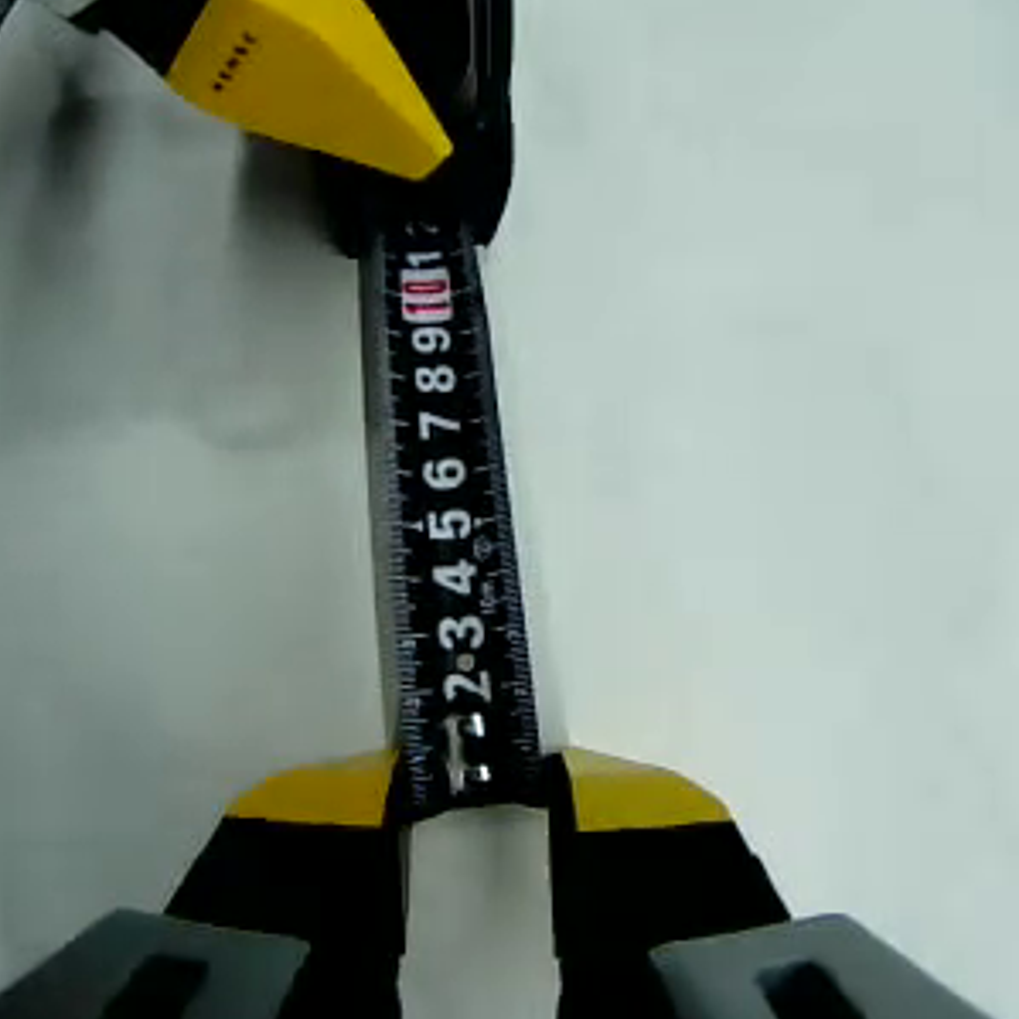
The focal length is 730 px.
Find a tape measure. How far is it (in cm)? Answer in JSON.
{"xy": [441, 499], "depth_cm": 13.2}
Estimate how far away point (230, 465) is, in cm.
15.0
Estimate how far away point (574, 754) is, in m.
0.105
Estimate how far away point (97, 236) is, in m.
0.175
